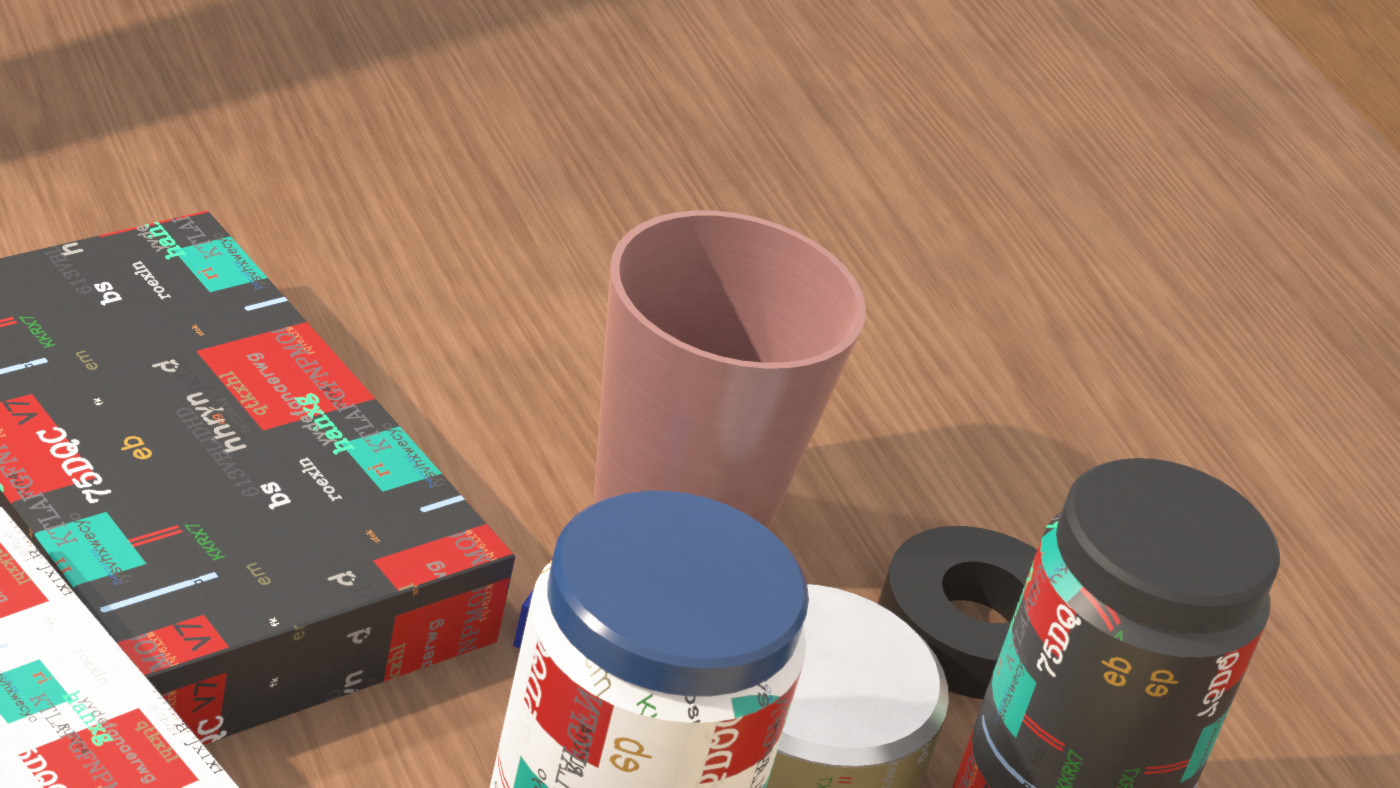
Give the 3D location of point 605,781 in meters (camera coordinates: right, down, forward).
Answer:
(-0.027, 0.111, 0.828)

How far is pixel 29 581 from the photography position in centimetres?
87.1

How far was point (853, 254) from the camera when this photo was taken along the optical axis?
1208 mm

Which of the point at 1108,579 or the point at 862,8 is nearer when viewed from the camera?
the point at 1108,579

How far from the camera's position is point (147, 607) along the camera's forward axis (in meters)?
0.902

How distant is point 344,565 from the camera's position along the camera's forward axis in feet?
3.068

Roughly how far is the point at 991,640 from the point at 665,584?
21.3 centimetres

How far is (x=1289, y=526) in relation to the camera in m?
1.121

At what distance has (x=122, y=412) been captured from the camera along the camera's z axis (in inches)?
38.28

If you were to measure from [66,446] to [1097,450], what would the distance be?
0.407m

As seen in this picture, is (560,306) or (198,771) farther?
(560,306)

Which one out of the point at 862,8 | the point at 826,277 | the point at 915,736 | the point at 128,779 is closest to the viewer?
the point at 128,779

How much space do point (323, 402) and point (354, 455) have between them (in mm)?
29

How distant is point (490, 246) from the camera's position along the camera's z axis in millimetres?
1161

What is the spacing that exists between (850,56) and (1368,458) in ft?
1.045

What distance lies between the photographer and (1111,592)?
854 mm

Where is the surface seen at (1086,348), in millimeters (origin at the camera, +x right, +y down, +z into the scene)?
(159, -19, 1189)
